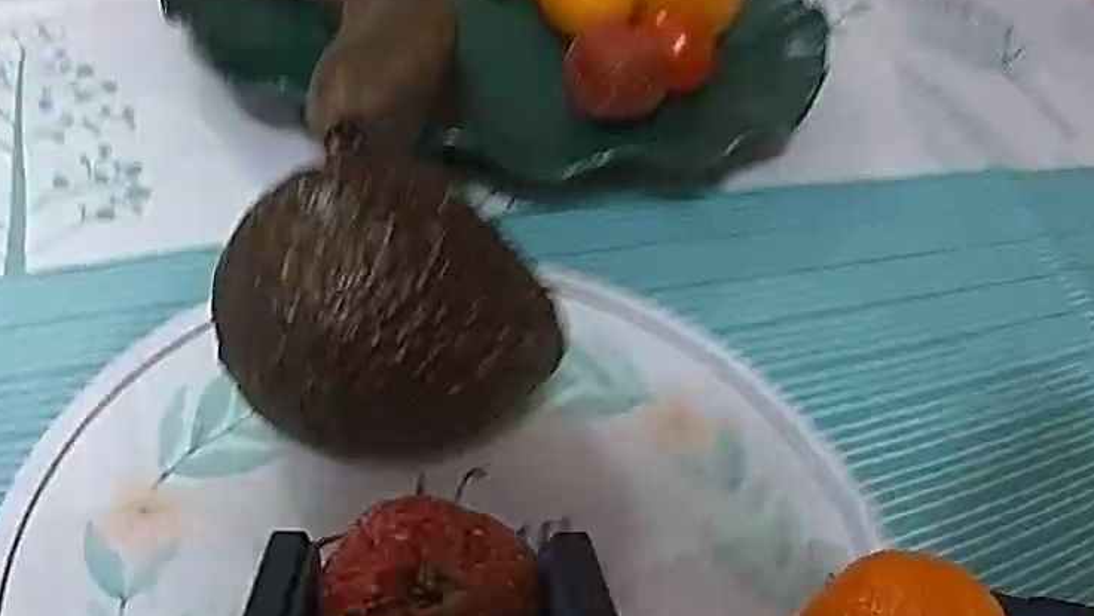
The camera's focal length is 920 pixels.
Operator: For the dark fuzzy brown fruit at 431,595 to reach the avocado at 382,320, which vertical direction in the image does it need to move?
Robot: up
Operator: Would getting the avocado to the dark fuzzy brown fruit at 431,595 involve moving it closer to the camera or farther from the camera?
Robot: closer
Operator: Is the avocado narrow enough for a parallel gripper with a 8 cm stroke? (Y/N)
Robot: Y
